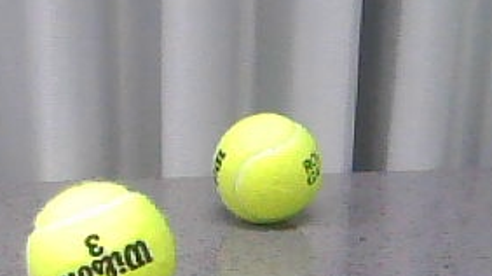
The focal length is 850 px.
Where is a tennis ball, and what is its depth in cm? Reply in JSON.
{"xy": [102, 254], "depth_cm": 36.4}
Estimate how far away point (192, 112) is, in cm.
64.9
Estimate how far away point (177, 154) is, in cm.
66.3
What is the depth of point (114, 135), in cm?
68.0
